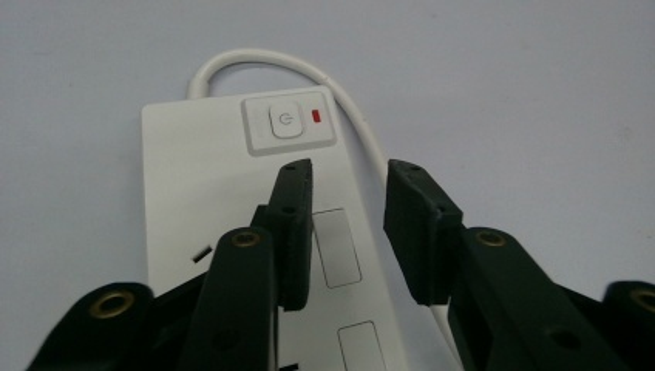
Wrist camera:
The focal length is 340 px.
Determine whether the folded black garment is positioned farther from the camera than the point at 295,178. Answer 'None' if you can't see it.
None

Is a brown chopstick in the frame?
no

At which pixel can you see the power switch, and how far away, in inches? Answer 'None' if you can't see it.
286,122, 5.7 in

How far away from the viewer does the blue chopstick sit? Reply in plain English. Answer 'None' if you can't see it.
None

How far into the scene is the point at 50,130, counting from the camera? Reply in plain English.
Seen from the camera, the point at 50,130 lies at a depth of 6.3 in.

